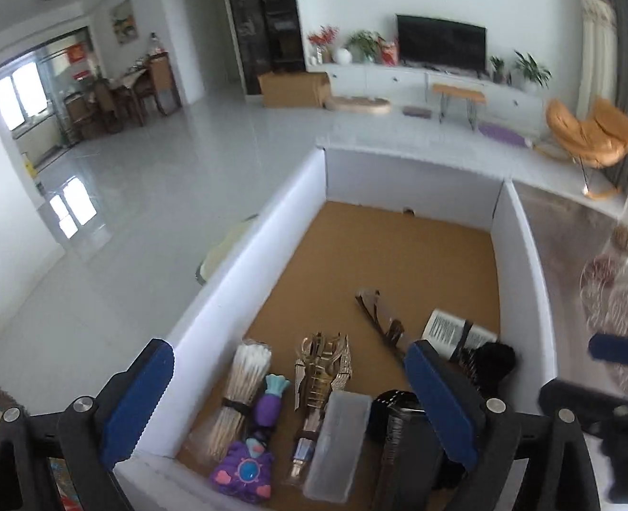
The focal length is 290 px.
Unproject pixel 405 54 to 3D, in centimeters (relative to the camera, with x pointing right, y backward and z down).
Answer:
(92.4, -223.8, -191.3)

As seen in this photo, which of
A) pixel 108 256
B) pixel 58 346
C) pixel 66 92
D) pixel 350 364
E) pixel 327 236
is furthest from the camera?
pixel 66 92

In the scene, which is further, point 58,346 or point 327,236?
point 58,346

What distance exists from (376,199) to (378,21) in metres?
2.75

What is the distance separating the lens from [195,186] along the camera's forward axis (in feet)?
5.83

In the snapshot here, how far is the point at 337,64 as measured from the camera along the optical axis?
2.47m

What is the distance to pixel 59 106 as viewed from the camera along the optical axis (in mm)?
2805

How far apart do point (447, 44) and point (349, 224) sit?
2737 millimetres

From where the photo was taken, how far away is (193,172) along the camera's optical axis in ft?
6.34

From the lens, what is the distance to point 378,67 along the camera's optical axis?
2328 mm

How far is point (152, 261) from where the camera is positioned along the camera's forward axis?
132.0 cm

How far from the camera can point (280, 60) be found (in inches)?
103.97

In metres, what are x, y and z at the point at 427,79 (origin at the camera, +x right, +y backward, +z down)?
(1.080, -2.210, -1.603)

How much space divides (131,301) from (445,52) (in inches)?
122.57

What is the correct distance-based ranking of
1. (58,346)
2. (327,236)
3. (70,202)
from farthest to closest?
(70,202), (58,346), (327,236)

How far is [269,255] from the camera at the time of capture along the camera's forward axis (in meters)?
0.34

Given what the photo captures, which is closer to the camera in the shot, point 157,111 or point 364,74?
point 364,74

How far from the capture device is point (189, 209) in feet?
5.23

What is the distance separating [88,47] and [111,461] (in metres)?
5.45

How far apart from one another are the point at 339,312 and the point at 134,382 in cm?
29.5

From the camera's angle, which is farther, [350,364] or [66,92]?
[66,92]

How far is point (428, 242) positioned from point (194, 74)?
3868 millimetres

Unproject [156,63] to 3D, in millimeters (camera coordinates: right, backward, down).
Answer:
(-1873, -2674, -2409)
